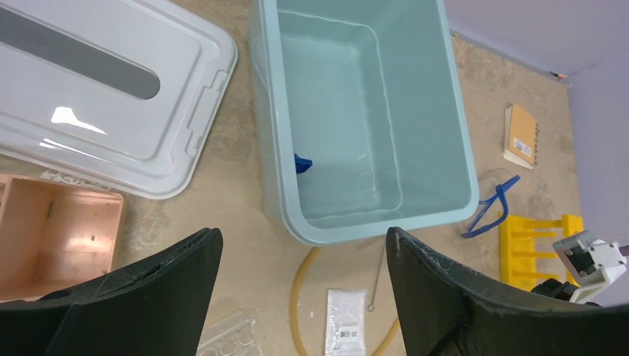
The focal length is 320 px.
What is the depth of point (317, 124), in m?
0.42
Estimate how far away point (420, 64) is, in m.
0.38
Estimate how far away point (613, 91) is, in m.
0.67
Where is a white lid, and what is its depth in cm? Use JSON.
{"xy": [110, 124], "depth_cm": 30.9}
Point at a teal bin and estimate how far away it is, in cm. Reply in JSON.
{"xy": [359, 101], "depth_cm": 45.7}
